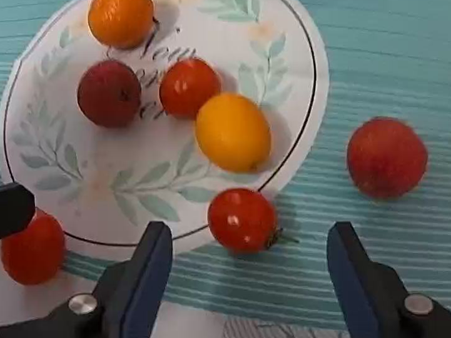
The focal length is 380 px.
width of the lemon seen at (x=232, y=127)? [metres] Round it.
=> 0.04 metres.
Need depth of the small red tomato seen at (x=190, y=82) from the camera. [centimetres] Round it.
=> 18 centimetres.
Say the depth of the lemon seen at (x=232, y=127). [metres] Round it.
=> 0.16 metres.
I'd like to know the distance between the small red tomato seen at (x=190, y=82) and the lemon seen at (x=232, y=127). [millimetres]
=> 35 millimetres.
